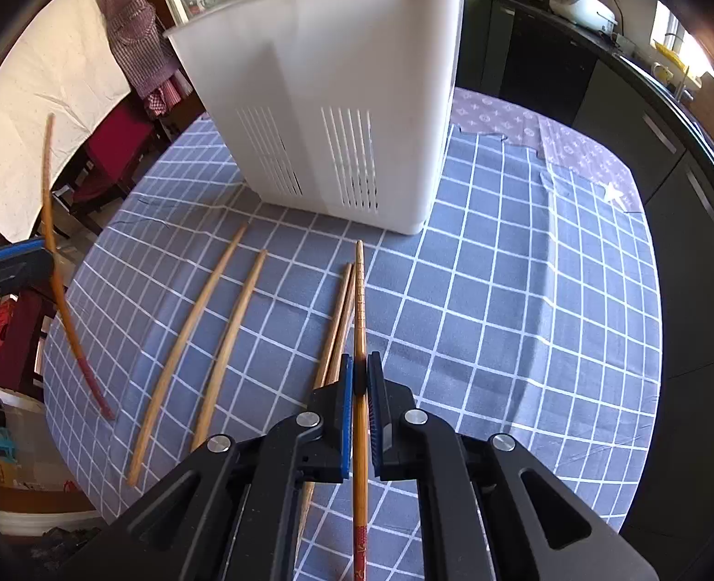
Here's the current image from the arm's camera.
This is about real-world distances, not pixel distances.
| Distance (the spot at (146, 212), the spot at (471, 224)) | 31.7cm |
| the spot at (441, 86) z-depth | 8.5cm |
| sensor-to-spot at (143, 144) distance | 92.4cm |
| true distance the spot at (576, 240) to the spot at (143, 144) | 155.4cm |
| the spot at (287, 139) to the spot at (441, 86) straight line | 8.7cm |
